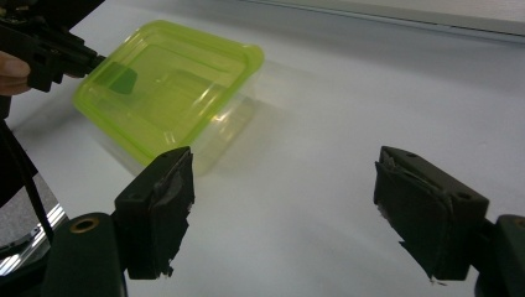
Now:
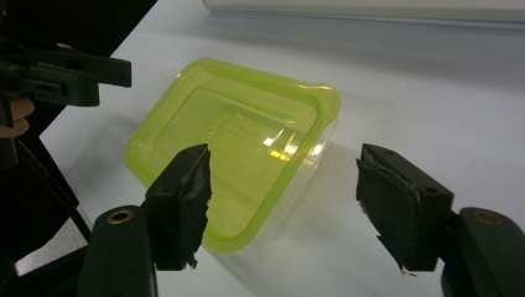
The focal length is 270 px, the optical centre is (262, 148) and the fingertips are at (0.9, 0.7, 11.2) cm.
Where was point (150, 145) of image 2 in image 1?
[101, 91]
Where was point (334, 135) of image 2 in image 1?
[259, 93]
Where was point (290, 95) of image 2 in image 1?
[227, 55]
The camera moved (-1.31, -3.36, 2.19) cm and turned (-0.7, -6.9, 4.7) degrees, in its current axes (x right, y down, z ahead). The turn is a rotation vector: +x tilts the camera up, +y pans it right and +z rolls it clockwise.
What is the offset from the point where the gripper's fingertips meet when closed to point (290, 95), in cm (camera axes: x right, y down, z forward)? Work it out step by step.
Match in image 1: (227, 55)
Lens distortion: small
Corrected for the turn = (227, 55) rotated by (0.7, 6.9, -4.7) degrees = (252, 54)
Parallax in y = 54 - 95 = -41 px
Pixels from centre = 54 - 148 = -94 px
Depth = (focal length * move down - pixels from centre * move ahead) / parallax = (270 * (-3.36) - (-94) * 2.19) / (-41) = (-907.2 - (-205.86)) / (-41) = -701.34 / (-41) = 17.1 cm
Right of the camera = (x - centre x) * depth / focal length = (290 - 262) * 17.1 / 270 = 1.8 cm
Down from the camera = (y - centre y) * depth / focal length = (95 - 148) * 17.1 / 270 = -3.4 cm
Offset = (right, down, depth) - fingertips = (1.8, -3.4, 17.1) - (0.9, 0.7, 11.2) = (0.9, -4.1, 5.9) cm
If I closed now, would that point be between the fingertips? no
